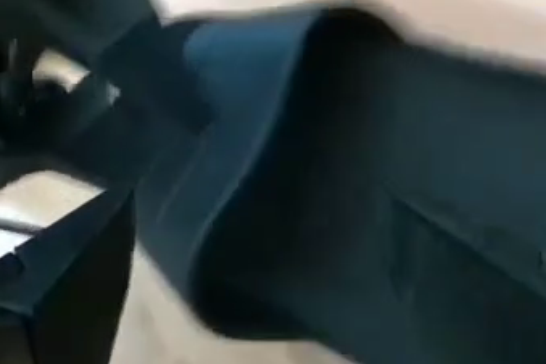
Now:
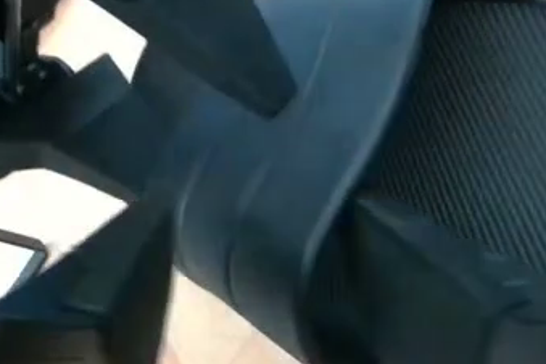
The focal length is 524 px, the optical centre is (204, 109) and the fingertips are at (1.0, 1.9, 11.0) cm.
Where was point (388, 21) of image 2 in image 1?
[269, 66]
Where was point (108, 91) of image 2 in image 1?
[93, 106]
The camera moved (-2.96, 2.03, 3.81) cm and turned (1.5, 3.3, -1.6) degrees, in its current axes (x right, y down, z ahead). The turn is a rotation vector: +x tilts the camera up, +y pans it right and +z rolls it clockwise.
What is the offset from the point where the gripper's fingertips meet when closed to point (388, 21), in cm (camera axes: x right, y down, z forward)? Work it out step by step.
Same point in image 1: (269, 66)
Lens distortion: small
Without the rotation = (269, 66) rotated by (-1.5, -3.3, 1.6) degrees = (239, 81)
Disparity in x = 239 − 388 = -149 px
Pixels from centre = 239 − 204 = 35 px
Depth = (focal length × move right − pixels from centre × move ahead) ÷ disparity = (524 × (-2.96) − 35 × 3.81) ÷ (-149) = (-1551.04 − 133.35) ÷ (-149) = -1684.39 ÷ (-149) = 11.3 cm
Right of the camera = (x − centre x) × depth ÷ focal length = (388 − 204) × 11.3 ÷ 524 = 4.0 cm
Down from the camera = (y − centre y) × depth ÷ focal length = (21 − 109) × 11.3 ÷ 524 = -1.9 cm
Offset = (right, down, depth) − fingertips = (4.0, -1.9, 11.3) − (1.0, 1.9, 11.0) = (3.0, -3.8, 0.3) cm
Would closing now pinch that exact spot? no
